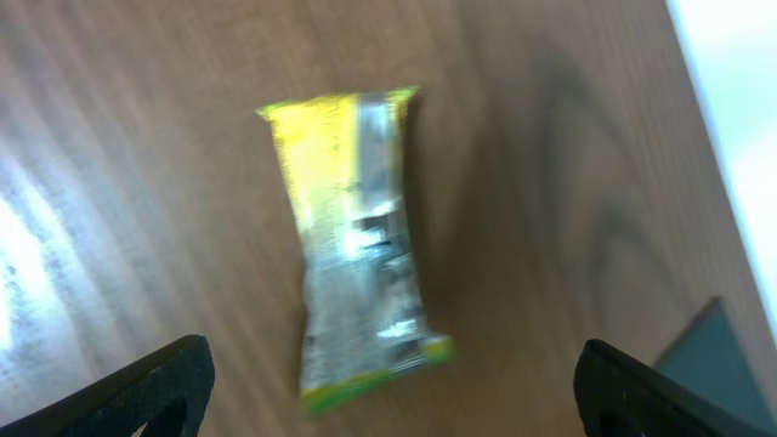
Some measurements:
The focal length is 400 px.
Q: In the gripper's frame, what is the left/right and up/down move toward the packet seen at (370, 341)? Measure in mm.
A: You'd move 7 mm left and 30 mm down.
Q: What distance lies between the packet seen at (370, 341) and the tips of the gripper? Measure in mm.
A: 48 mm from the fingertips.
